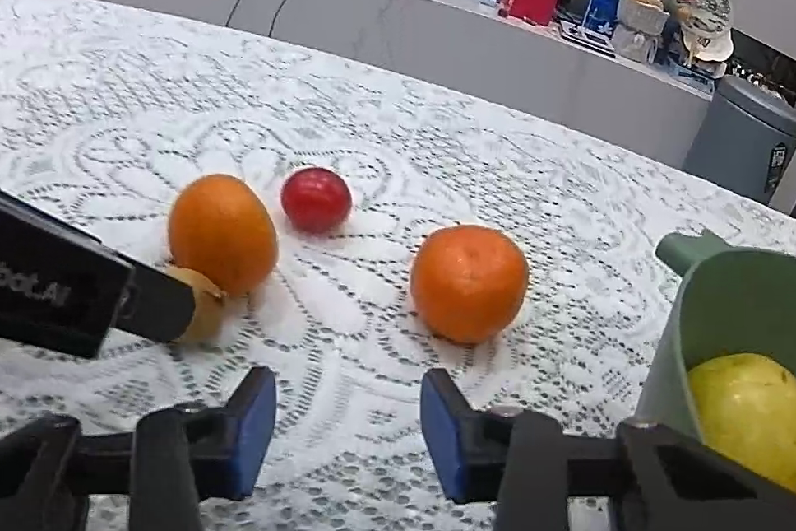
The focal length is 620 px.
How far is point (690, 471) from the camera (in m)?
0.07
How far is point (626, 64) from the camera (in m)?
1.42
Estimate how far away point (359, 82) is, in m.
0.48
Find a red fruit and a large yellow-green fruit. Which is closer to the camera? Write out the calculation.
Red fruit: pixel (316, 196), depth ≈ 27.4 cm
Large yellow-green fruit: pixel (754, 411), depth ≈ 15.3 cm
Compare the depths: 15.3 < 27.4
Closer: large yellow-green fruit
